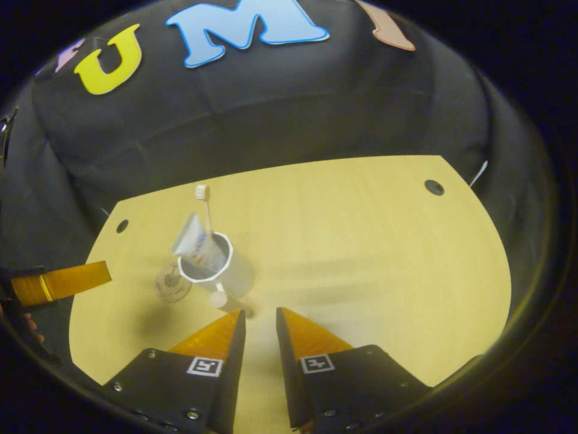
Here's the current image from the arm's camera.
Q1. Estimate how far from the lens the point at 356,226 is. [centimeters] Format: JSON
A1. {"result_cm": 34.2}

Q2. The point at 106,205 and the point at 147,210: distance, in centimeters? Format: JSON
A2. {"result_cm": 46.2}

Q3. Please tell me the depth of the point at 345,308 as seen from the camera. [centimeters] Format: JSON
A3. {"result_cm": 24.3}

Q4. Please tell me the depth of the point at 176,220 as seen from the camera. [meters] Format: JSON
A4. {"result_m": 0.419}

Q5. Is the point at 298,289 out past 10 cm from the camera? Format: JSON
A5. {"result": true}

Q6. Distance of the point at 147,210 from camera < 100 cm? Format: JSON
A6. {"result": true}

